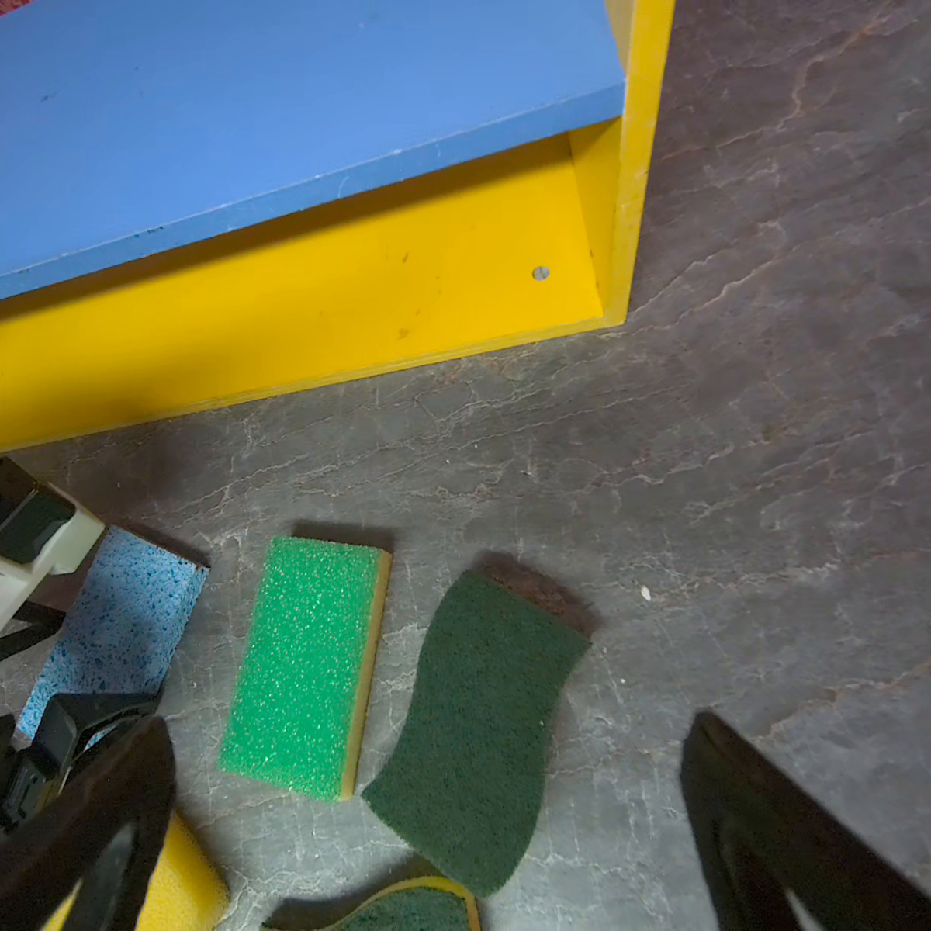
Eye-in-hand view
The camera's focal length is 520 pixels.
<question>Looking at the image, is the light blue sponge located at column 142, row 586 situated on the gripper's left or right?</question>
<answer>That's left.</answer>
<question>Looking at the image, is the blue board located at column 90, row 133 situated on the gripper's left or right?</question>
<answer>That's left.</answer>
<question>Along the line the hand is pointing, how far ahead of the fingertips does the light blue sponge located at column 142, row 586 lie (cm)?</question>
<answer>Still 19.0 centimeters.</answer>
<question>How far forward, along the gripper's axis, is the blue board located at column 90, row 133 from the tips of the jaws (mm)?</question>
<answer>230 millimeters more.</answer>
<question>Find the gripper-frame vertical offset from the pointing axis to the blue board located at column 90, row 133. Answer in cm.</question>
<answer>The gripper's vertical error to the blue board located at column 90, row 133, expressed in its own frame, is 10.3 centimeters up.</answer>
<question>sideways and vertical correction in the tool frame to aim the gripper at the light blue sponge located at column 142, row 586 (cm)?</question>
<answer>It's 16.5 centimeters to the left and 12.4 centimeters down in the gripper's frame.</answer>
